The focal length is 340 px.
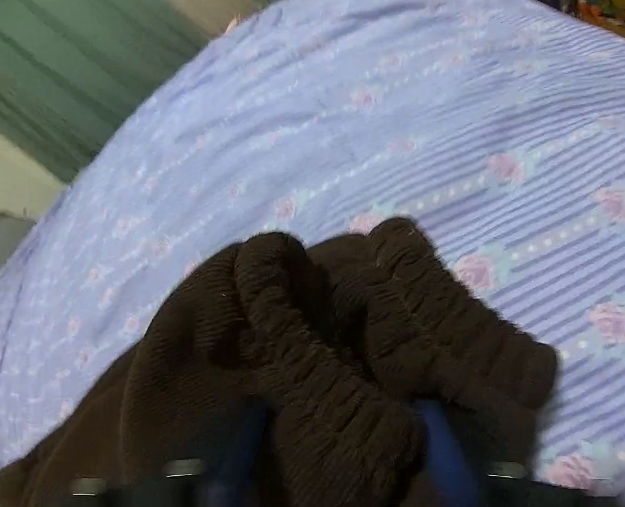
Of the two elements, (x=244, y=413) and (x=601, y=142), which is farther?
(x=601, y=142)

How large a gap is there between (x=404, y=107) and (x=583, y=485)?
0.254 meters

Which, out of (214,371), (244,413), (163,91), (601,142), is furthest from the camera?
(163,91)

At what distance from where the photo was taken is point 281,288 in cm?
12.1

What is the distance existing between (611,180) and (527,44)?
0.612 feet

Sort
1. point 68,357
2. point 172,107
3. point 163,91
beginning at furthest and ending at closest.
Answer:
point 163,91 → point 172,107 → point 68,357

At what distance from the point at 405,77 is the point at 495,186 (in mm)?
153

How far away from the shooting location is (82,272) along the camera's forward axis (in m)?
0.407

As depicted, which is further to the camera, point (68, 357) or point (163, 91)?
point (163, 91)

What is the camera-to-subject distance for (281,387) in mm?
109

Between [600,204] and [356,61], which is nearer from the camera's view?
[600,204]

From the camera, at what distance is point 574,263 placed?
0.395 ft

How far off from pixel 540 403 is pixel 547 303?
4.5 cm

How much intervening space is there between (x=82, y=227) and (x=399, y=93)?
0.567 metres

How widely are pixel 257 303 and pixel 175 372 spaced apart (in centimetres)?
4.2

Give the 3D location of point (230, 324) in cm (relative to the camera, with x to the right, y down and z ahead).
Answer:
(-2.9, 2.5, 11.8)

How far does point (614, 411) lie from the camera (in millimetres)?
80

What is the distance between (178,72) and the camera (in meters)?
0.916

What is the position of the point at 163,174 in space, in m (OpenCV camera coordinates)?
(-0.185, -0.103, 0.396)

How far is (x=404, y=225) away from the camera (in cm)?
15.5

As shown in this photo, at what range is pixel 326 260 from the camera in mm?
150

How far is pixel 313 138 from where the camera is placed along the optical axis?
26.5 cm

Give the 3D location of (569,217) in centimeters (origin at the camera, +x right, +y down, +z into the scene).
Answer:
(12.1, -2.3, 13.2)
